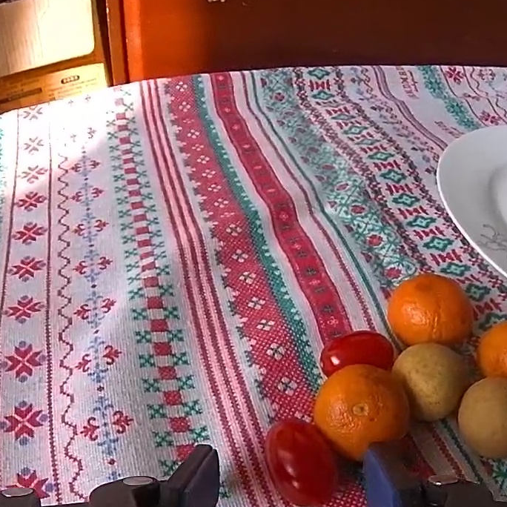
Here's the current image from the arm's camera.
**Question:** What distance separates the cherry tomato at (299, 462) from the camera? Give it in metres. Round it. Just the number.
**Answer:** 0.16

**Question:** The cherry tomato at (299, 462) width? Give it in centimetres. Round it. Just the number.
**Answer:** 2

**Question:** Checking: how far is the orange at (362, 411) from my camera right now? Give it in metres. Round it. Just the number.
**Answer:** 0.17

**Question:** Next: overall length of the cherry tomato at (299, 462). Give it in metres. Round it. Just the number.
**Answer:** 0.03

